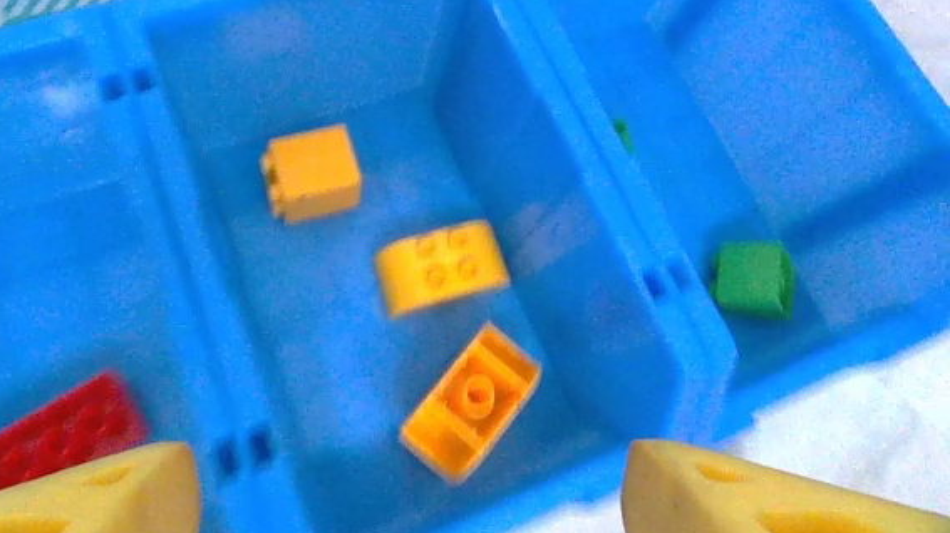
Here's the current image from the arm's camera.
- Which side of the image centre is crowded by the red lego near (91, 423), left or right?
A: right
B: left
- B: left
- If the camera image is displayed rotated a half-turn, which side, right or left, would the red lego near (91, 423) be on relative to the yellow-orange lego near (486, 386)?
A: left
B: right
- B: right
